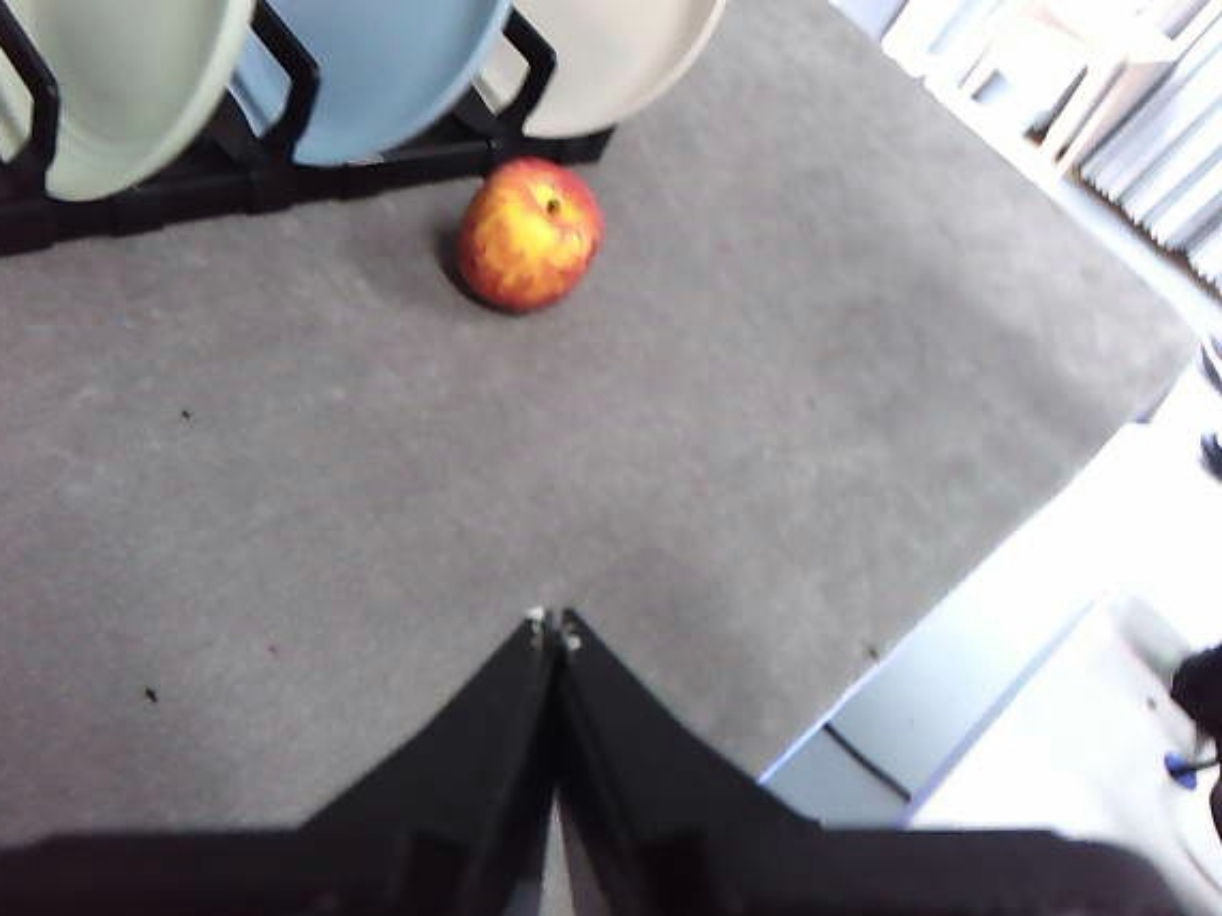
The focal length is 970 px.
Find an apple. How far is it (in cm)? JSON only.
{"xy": [533, 221], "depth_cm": 46.8}
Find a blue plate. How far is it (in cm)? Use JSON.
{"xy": [396, 11], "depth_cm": 48.0}
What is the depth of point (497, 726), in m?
0.097
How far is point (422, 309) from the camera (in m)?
0.491
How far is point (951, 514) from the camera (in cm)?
56.2
